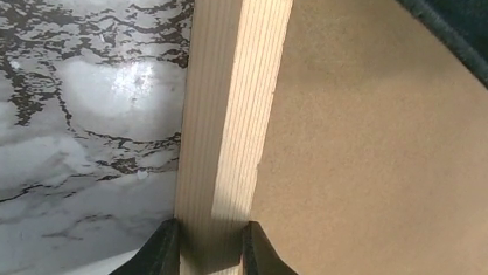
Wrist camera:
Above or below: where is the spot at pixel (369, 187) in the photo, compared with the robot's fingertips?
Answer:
above
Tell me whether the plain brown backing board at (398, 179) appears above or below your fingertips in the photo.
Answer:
above
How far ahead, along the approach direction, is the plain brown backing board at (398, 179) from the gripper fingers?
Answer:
about 0.053 m
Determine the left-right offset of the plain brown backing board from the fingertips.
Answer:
0.084 m right
